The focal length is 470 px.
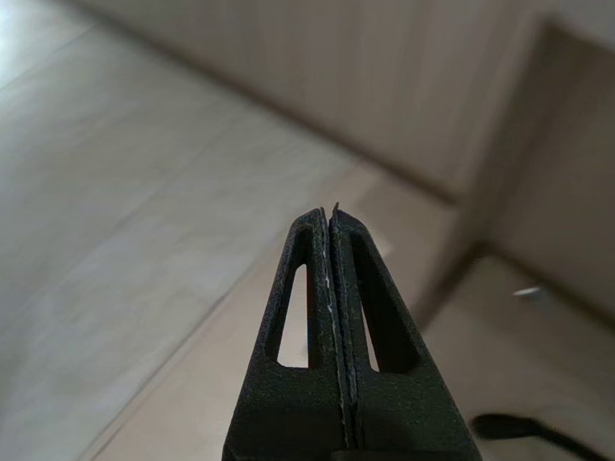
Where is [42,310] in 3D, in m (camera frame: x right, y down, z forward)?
(-0.532, 0.160, 0.903)

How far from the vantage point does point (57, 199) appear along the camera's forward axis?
103.5cm

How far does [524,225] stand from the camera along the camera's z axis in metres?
0.845

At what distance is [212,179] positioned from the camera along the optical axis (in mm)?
1029

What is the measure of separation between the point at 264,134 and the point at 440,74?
448mm

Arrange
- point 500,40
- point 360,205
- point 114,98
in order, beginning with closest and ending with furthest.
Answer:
1. point 500,40
2. point 360,205
3. point 114,98

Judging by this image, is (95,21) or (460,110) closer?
(460,110)

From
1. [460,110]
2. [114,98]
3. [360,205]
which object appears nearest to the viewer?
[460,110]

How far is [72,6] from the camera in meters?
1.398

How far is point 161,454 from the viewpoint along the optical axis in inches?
30.49

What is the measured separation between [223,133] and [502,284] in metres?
0.684

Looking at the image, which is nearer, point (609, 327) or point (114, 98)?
point (609, 327)

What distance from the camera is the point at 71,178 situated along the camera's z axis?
1063mm

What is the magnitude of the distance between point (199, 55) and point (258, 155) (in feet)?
1.105

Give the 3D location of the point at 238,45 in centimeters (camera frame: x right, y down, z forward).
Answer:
(-15.5, -41.2, 104.0)

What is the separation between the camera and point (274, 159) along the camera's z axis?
3.420 ft

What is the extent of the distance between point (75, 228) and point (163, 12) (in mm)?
567

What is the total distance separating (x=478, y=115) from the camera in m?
0.775

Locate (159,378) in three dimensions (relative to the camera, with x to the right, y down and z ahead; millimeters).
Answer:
(-268, 269, 826)

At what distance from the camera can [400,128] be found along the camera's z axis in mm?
910

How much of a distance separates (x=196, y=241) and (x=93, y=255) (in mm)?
220

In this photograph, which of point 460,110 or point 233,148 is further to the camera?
point 233,148
